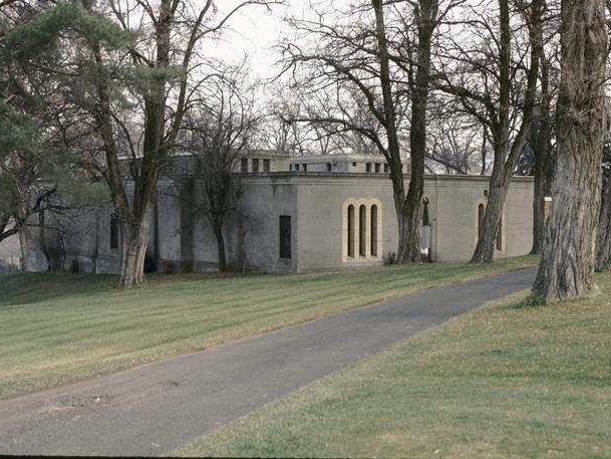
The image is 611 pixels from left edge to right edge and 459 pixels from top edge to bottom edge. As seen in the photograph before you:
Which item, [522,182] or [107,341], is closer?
[107,341]

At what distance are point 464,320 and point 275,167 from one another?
32.5m

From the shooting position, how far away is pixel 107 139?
34207mm

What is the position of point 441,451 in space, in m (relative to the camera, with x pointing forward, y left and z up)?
(8.05, -1.25, -2.04)

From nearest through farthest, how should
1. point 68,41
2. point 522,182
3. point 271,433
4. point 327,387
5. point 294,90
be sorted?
point 271,433, point 327,387, point 68,41, point 294,90, point 522,182

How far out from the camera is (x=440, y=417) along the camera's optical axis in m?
9.29

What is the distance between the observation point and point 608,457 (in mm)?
7864

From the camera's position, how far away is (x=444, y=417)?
9.27 metres

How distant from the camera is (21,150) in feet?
87.7

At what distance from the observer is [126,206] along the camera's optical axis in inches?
1460

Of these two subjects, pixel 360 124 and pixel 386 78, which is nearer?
pixel 386 78

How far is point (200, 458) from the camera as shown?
24.6 ft

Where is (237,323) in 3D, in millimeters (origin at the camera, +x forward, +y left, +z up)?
(19492, 1512, -2091)

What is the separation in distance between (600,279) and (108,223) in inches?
1361

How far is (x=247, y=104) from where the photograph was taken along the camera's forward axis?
154ft

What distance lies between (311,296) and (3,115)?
33.5ft

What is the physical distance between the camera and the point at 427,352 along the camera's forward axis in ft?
46.3

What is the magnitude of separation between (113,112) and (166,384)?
74.2 ft

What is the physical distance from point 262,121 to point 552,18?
32.0m

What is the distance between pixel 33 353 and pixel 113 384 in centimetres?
475

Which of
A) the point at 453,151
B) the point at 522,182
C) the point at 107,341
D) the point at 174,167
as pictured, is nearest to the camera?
the point at 107,341

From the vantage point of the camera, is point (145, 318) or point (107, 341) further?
point (145, 318)

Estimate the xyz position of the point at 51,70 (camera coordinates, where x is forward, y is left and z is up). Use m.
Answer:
(26.44, 7.61, 4.75)
